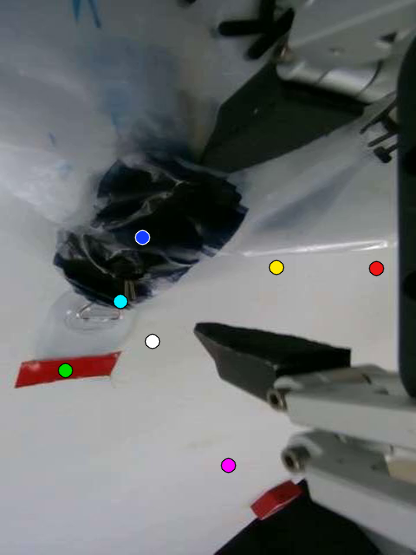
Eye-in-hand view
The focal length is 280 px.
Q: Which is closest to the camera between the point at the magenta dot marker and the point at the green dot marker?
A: The point at the green dot marker
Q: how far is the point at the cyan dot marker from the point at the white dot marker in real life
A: 7.6 cm
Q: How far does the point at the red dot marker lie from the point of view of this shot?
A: 28.5 cm
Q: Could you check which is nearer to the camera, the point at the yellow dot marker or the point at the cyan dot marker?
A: The point at the cyan dot marker
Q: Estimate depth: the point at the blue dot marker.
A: 11.4 cm
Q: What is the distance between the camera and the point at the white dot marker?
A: 21.6 cm
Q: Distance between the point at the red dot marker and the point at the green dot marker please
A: 23.4 cm
